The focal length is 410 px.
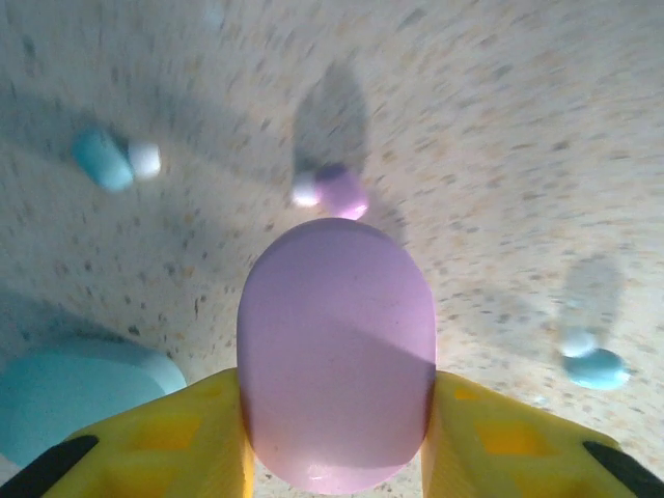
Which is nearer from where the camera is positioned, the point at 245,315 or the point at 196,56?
the point at 245,315

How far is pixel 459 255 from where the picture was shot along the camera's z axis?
0.512 feet

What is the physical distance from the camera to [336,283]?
0.076 meters

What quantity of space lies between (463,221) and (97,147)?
131 mm

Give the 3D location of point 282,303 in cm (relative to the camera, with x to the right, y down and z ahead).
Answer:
(-0.9, 1.0, 7.6)

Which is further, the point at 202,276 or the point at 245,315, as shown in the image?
the point at 202,276

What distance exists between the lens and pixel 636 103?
0.155 meters

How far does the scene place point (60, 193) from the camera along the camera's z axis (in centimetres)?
14.4

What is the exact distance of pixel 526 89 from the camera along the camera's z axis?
152 mm

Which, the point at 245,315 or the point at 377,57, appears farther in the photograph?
the point at 377,57

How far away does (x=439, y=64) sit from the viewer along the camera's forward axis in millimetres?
149

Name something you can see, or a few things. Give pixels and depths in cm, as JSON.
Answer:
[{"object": "pink case", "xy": [337, 341], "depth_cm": 7.6}, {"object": "pink bud", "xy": [340, 192], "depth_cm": 13.9}, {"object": "worktop", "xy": [498, 125], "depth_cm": 15.2}, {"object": "blue bud", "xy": [104, 158], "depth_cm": 13.1}]

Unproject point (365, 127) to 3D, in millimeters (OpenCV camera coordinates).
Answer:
(12, -45, 149)

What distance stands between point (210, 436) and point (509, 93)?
0.152 m

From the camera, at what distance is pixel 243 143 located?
0.147 meters

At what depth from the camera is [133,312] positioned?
5.89 inches

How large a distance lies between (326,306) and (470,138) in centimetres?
10.7

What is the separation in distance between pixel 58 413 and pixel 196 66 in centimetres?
12.3
